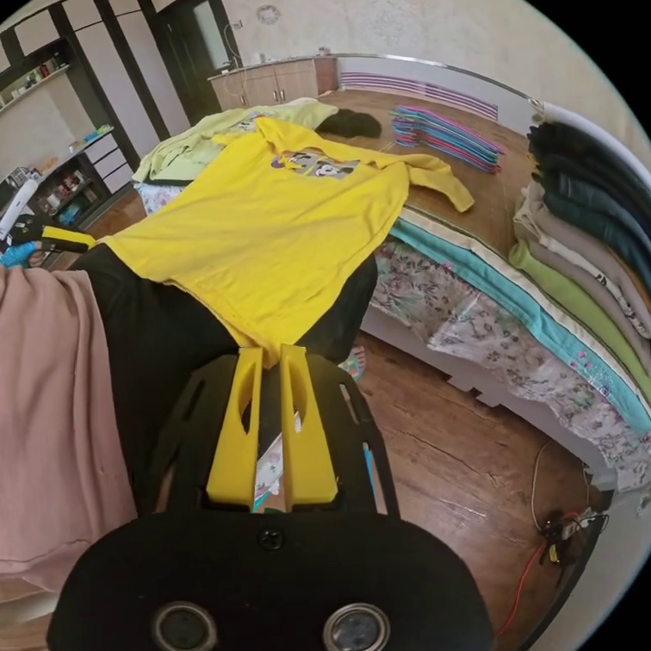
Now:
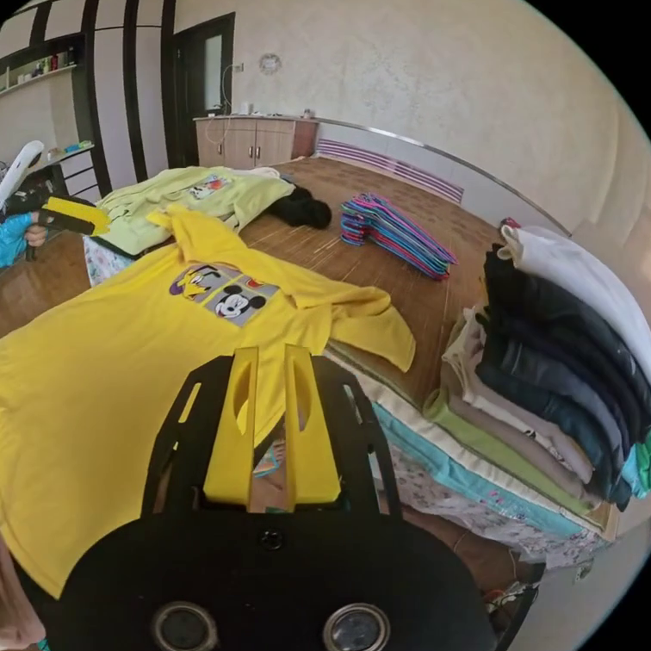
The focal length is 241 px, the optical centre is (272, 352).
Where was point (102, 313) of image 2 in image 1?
[197, 209]
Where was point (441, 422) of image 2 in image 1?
[526, 269]
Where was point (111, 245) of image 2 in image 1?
[175, 181]
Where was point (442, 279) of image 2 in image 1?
[496, 171]
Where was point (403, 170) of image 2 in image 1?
[433, 92]
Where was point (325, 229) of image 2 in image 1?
[379, 138]
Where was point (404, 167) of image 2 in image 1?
[433, 89]
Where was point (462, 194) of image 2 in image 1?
[497, 110]
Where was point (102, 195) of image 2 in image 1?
[134, 170]
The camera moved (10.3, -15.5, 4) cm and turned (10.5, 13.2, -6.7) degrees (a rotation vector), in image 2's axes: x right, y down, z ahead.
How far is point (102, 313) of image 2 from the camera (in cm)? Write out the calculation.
In image 1: (197, 209)
Lens distortion: too large to triangulate
Depth by eye ≈ 38.4 cm
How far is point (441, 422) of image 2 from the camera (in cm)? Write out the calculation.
In image 1: (526, 269)
Lens distortion: too large to triangulate
Depth by eye ≈ 33.3 cm
